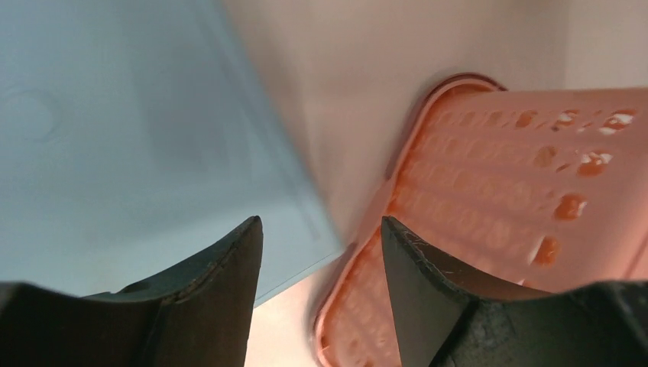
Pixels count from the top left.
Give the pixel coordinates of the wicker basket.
This photo doesn't show any wicker basket.
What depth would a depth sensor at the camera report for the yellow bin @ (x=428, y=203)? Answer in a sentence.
No yellow bin in view, so I can't say.
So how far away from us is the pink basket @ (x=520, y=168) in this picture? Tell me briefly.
Somewhere near 170 mm.
